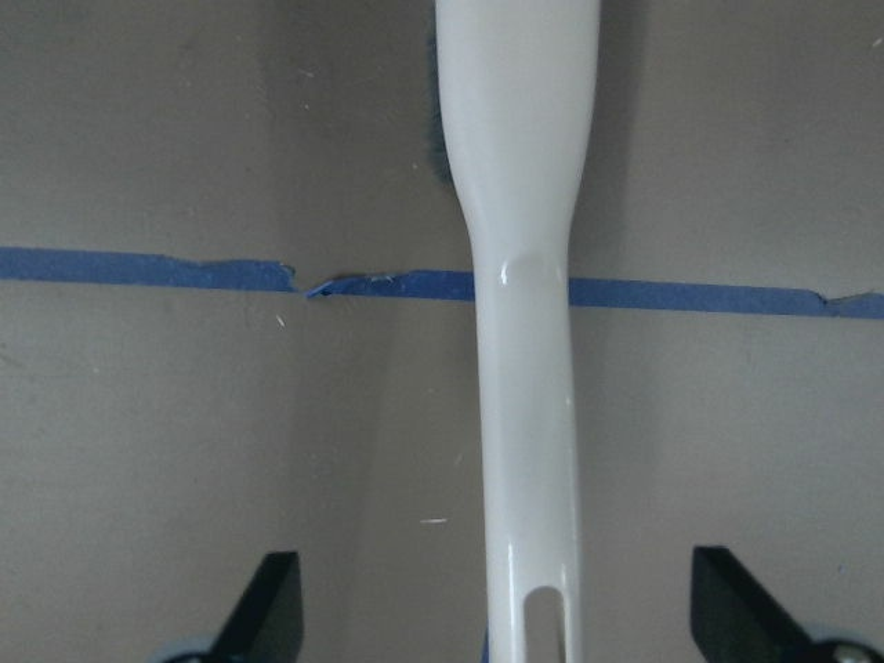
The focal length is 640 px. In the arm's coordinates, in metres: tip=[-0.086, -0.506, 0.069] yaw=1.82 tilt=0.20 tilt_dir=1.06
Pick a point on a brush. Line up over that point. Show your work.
Brush: pixel (517, 58)
Where the gripper would land: (493, 567)
Offset right in the image ~ 0.008 m
Offset up in the image ~ 0.121 m
Image right, in the arm's axes = (cos(yaw), sin(yaw)) = (cos(1.82), sin(1.82)) = (-0.247, 0.969)
Image up, in the arm's axes = (-sin(yaw), cos(yaw)) = (-0.969, -0.247)
Move = offset right * image right + offset up * image up = 0.008 * (-0.247, 0.969) + 0.121 * (-0.969, -0.247) = (-0.119, -0.022) m
Target = tip + move = (-0.086, -0.506) + (-0.119, -0.022) = (-0.205, -0.528) m
Length of the move = sqrt((-0.119)**2 + (-0.022)**2) = 0.121 m
Already lined up (within 0.02 m)? 0.121 >= 0.02, so no
